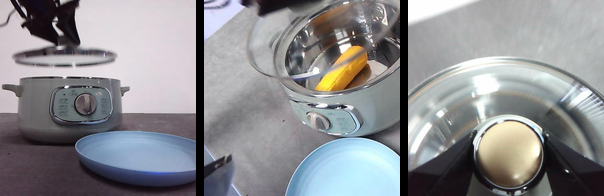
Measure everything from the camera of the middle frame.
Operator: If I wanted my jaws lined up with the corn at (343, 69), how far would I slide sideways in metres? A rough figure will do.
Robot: right by 0.03 metres
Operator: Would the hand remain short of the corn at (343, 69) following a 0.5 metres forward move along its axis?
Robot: nope
